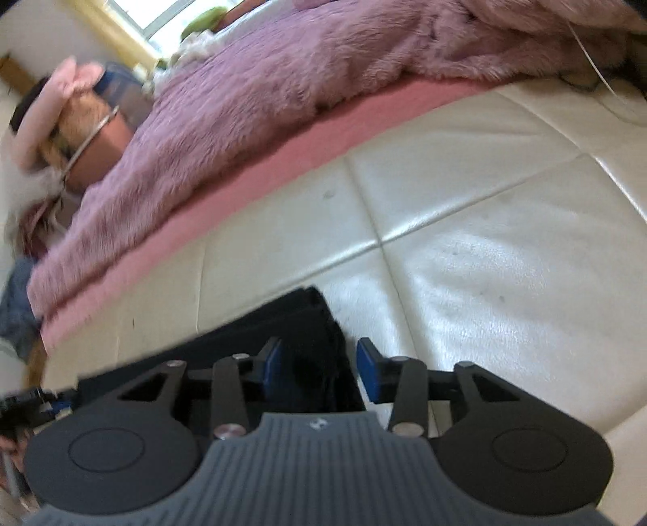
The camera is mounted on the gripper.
From the black pants @ (243, 343) to the spot at pixel (487, 124) it is 28.3 centimeters.
The spot at pixel (505, 336) appears at a camera distance of 14.2 centimeters.
Straight-line distance, the spot at pixel (111, 359) to the spot at pixel (269, 306): 32.9 centimeters.
